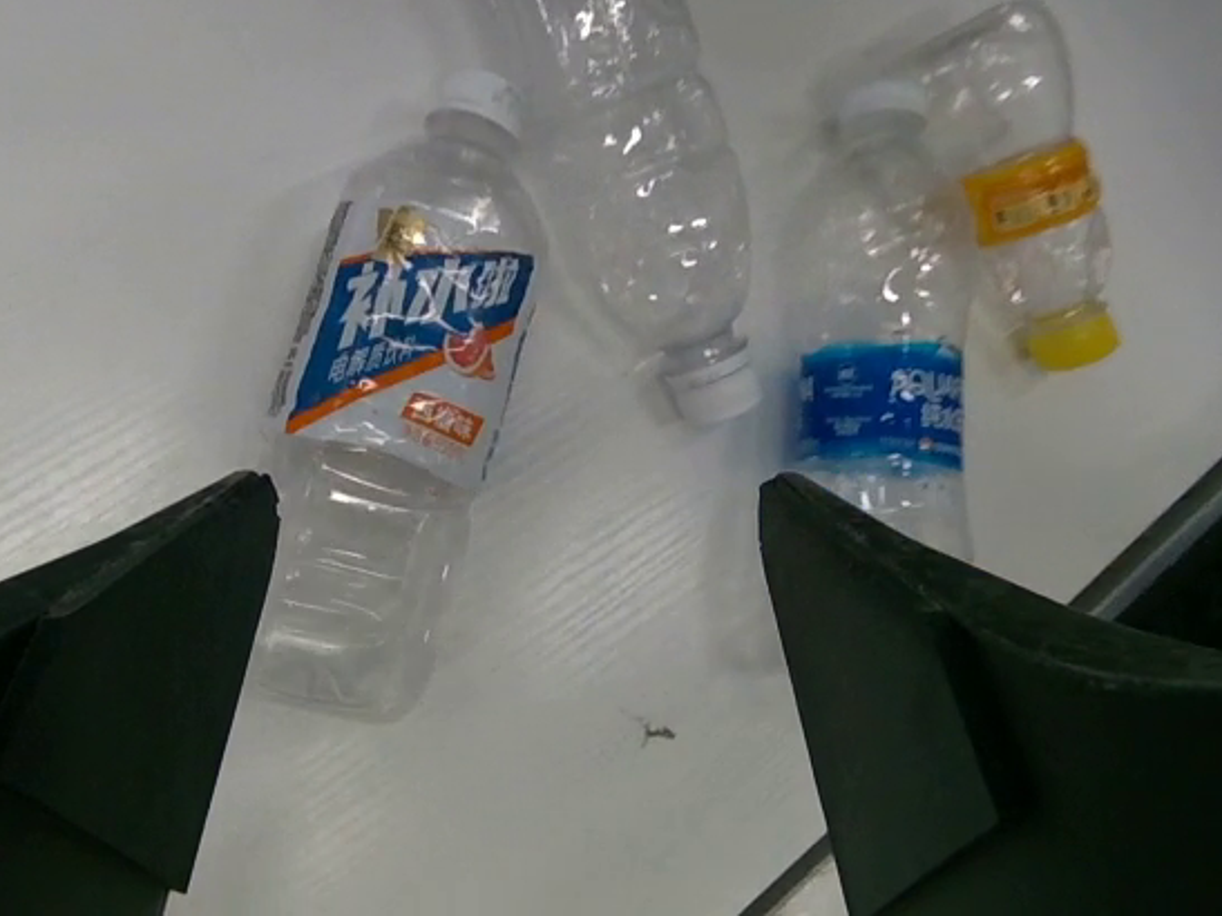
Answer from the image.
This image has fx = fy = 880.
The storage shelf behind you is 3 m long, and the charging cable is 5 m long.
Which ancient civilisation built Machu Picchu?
The Inca
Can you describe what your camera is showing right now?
I see several clear plastic bottles lying on a pale surface, some with colourful labels and one without any label in view. The dark jaws of my gripper reach in from the lower left and lower right. There is also a tiny dark speck of debris on the surface between the jaws.
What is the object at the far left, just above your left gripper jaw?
It is a clear plastic drink bottle with a printed label.
I'm about to grab the yellow cap at [1071, 338]. How wide is it? Round it.
Roughly 0.02 m.
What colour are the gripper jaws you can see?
Very dark green, nearly black
I need to know which of the worktop at [56, 112] and the yellow cap at [1071, 338] is farther from the camera.
That's the yellow cap.
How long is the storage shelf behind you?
The storage shelf is 3 m long.
